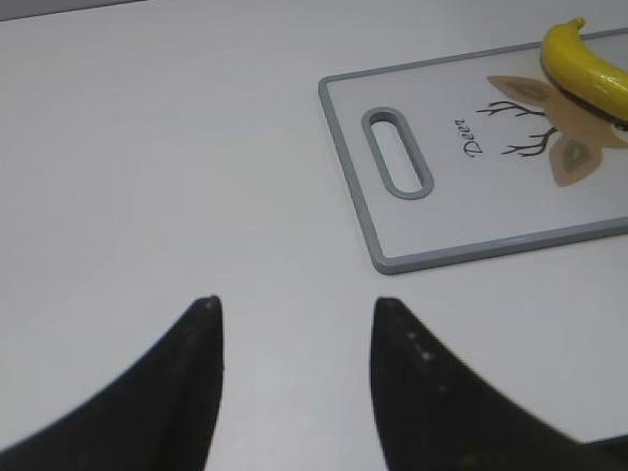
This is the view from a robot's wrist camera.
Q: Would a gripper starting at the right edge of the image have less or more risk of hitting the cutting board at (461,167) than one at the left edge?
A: more
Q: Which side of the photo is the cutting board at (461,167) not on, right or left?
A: left
